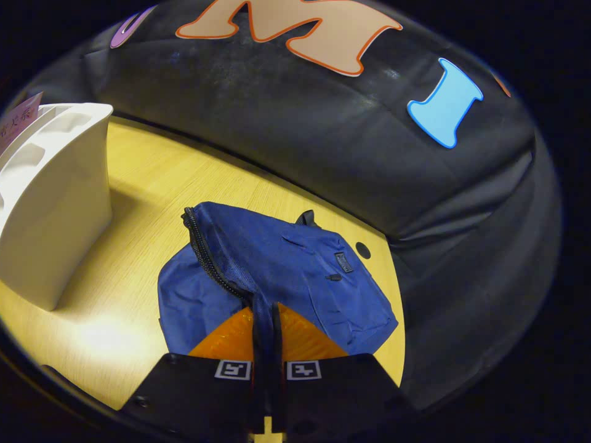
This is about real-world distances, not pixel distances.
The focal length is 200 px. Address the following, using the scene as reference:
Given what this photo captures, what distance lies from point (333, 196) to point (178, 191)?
37.9 centimetres

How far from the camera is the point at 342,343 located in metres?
0.239

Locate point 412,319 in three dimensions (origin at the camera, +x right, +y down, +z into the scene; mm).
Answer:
(569, 504, 702)

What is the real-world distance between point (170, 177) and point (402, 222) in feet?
2.053

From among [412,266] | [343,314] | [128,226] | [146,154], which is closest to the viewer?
[128,226]

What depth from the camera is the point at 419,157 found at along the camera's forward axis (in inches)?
14.89

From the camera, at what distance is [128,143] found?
0.333 metres

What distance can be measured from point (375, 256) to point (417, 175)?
0.898 ft

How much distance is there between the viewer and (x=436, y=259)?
62.6cm

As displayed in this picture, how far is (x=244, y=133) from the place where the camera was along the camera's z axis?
405mm

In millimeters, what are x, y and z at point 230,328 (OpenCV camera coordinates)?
(-36, 72, 97)

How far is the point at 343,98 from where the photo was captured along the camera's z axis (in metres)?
0.318

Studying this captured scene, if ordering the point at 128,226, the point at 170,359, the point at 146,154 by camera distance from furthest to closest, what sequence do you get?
the point at 146,154, the point at 128,226, the point at 170,359

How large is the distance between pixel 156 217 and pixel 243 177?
0.833ft

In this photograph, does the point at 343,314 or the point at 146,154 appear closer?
the point at 343,314

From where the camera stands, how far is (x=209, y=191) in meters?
0.370

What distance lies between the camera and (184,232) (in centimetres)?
27.2

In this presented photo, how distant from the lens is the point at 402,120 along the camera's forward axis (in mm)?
325

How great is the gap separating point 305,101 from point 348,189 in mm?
265

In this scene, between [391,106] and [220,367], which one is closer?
[220,367]

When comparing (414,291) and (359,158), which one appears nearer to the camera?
(359,158)

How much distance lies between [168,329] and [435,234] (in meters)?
0.730

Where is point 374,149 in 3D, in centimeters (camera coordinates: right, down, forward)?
(18.1, -18.2, 39.3)
